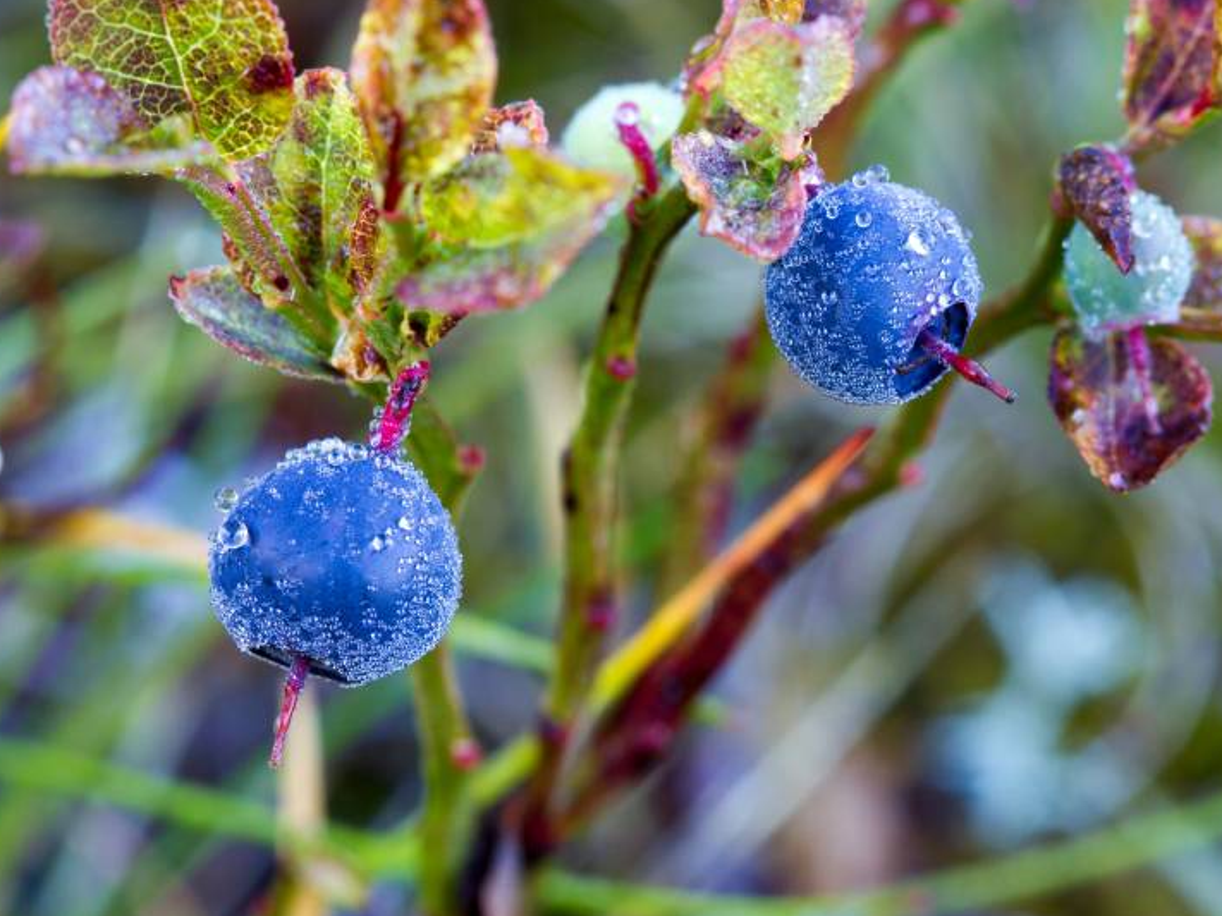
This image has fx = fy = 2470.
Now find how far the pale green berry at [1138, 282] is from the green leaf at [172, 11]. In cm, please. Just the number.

3

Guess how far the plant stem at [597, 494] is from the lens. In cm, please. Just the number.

9

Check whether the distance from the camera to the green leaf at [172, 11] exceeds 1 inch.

yes

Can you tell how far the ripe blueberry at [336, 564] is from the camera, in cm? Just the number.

7

